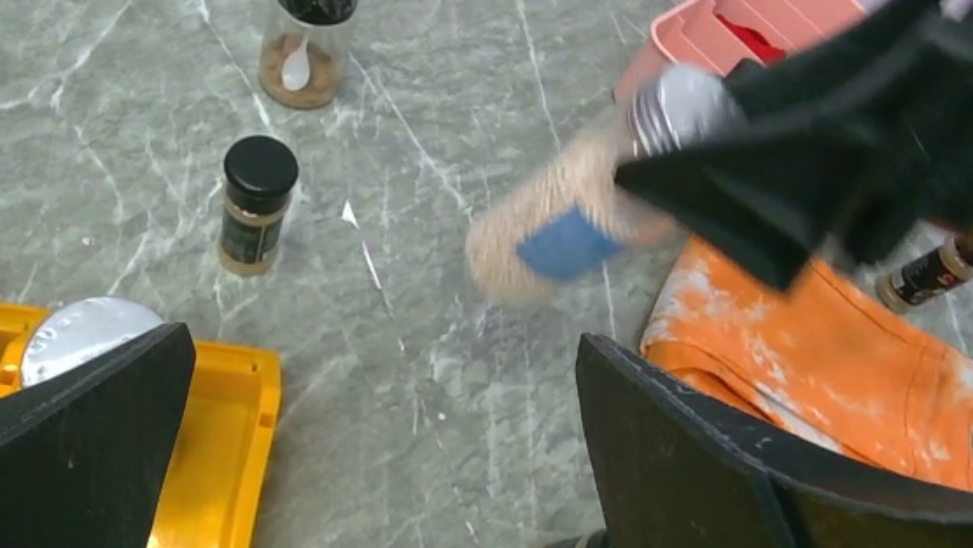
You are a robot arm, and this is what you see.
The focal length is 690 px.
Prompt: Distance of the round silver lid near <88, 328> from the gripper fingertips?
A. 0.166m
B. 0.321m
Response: A. 0.166m

